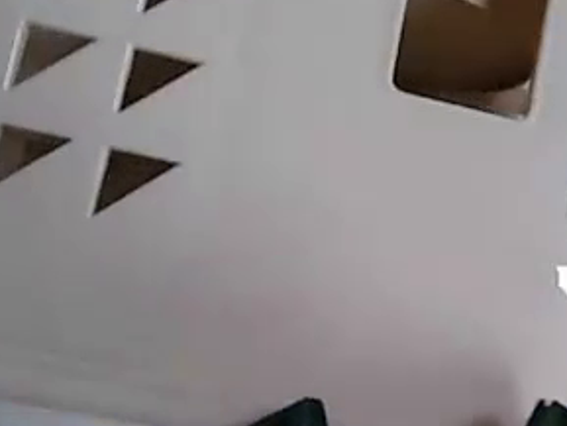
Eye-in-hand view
- How far off is point (479, 224) from the basket located at (230, 289)?
- They're about 42 millimeters apart.
- What depth does the camera see the basket located at (230, 289) at?
- It's about 142 millimeters away.
- quick q: point (414, 201) under 200 millimeters from the cam?
- yes
- Please report the distance between the lens and point (103, 44).
- 150 millimeters, roughly.
- Camera distance of point (46, 112)?
- The camera is 149 millimeters from point (46, 112).
- Tell me the distance from the viewpoint to point (246, 319).
- About 141 millimeters.
